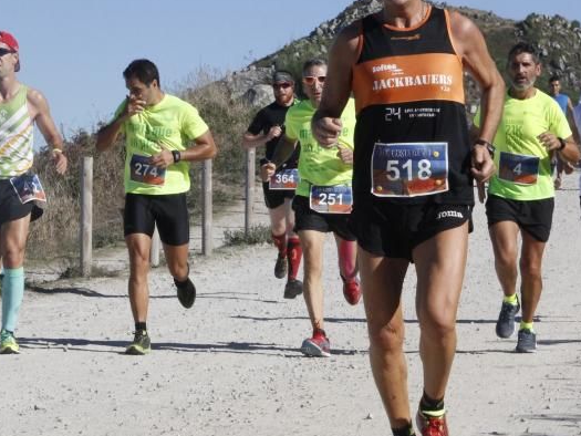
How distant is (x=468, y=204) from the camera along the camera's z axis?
6.73m

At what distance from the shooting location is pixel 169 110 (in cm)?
1165

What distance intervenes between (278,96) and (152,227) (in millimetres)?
3552

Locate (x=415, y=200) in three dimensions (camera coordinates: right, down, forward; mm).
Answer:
(538, -74, 6592)

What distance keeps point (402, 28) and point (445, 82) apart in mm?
310

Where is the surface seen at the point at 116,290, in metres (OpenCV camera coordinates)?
(-1.85, 0.77, 16.37)

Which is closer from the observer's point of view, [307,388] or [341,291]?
[307,388]

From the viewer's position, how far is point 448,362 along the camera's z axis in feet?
21.8

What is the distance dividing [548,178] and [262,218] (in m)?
15.0

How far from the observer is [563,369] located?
10.4 metres

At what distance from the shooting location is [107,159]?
28418 millimetres

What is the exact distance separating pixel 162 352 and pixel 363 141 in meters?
5.18

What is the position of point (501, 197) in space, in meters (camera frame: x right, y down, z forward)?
(1.58, -0.15, 11.47)

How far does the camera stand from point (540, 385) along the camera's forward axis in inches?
380

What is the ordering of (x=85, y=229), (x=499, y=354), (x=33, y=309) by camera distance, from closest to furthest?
(x=499, y=354) → (x=33, y=309) → (x=85, y=229)

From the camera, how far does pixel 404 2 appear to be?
662 cm

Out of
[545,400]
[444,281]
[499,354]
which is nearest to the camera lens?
[444,281]

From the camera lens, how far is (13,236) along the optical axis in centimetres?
1131

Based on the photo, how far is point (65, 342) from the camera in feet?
39.6

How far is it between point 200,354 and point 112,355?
0.65 meters

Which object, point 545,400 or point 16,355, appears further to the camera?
point 16,355

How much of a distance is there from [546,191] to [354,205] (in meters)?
5.03
